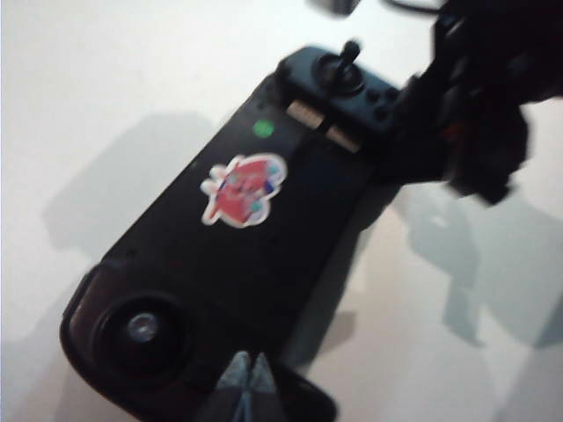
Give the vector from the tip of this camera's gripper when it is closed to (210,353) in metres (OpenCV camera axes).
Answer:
(-0.018, 0.012, 0.046)

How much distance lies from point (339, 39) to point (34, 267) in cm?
25.0

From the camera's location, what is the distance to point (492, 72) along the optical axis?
6.73 inches

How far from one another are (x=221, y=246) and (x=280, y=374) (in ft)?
0.19

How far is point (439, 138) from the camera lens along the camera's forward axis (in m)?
0.19

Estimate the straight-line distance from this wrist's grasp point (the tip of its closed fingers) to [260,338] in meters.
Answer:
0.06

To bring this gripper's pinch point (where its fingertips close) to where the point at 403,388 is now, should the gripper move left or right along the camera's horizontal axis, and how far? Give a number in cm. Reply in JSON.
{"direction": "right", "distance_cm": 6.7}

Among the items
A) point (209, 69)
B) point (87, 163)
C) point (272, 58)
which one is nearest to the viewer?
point (87, 163)

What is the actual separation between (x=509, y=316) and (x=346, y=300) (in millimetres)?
112

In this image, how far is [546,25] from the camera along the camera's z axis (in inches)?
6.09

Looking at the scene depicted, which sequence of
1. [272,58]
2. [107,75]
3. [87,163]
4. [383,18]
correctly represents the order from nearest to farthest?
1. [87,163]
2. [107,75]
3. [272,58]
4. [383,18]

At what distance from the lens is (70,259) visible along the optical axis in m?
0.17

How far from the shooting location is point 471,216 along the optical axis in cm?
27.3

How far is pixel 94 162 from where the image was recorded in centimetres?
19.7

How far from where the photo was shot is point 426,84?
194 millimetres

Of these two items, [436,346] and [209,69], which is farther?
[209,69]

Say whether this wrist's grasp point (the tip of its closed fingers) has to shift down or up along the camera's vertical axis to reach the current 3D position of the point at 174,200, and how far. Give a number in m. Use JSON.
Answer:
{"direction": "up", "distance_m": 0.043}

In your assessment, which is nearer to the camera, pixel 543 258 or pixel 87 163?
pixel 87 163

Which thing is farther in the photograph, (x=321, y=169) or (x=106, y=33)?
(x=106, y=33)

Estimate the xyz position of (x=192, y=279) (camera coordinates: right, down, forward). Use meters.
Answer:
(-0.039, 0.027, 0.161)

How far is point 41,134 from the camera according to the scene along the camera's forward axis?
19.3 cm

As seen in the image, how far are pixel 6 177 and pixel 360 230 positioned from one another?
17.9cm

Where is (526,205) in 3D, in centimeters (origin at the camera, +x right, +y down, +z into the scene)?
(17.5, -0.5, 29.6)

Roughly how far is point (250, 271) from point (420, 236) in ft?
0.42

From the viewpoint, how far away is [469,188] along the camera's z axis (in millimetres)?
158

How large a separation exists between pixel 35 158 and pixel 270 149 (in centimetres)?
11.0

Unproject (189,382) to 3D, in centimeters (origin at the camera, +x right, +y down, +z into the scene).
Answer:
(-3.3, 5.7, 13.4)
